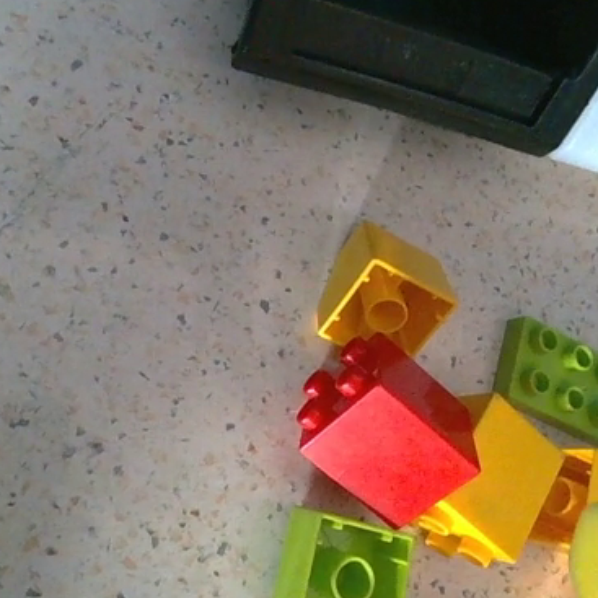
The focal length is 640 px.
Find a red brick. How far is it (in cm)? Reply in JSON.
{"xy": [388, 432], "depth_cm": 16.8}
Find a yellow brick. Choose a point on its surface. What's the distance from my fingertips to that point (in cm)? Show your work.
Where the fingertips would meet: at (257, 533), depth ~ 9.3 cm
Yellow brick: at (383, 290), depth ~ 19.4 cm
Ahead = object depth - fingertip depth = 19.4 - 9.3 = 10.1 cm
Right of the fingertips ~ 4.0 cm
Down from the fingertips ~ -3.7 cm
Straight-line distance = sqrt(ahead**2 + right**2 + down**2) = sqrt(10.1**2 + 4.0**2 + (-3.7)**2) = 11.5 cm
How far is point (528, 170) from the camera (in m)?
0.256
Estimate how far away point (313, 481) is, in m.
0.198
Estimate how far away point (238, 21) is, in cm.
22.4
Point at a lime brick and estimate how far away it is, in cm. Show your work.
Location: (346, 576)
Edge pixels: (280, 567), (404, 593)
Apparent size = sqrt((404 - 280)**2 + (593 - 567)**2) = 127 px
True size ~ 3.5 cm
Depth = focal length * true size / apparent size = 640 * 3.5 / 127 = 17.6 cm
